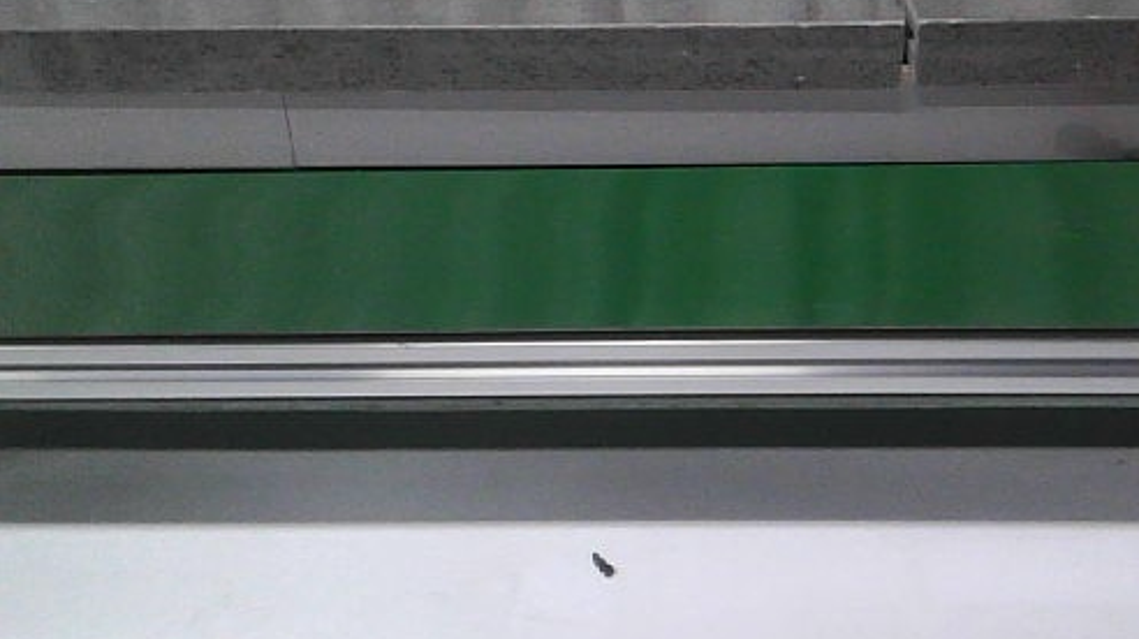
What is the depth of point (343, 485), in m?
0.405
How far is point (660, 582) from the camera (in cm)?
35.5
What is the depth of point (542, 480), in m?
0.404
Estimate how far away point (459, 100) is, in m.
0.681
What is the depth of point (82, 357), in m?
0.373
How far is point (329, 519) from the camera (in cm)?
38.7
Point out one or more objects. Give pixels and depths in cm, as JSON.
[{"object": "grey rear conveyor panel", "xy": [457, 128], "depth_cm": 68.9}]
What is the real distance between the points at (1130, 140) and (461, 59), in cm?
39.5
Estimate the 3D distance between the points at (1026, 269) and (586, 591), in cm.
18.2
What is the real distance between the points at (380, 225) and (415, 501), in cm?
11.1
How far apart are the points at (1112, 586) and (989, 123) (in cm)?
37.7
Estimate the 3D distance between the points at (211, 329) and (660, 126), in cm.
36.1
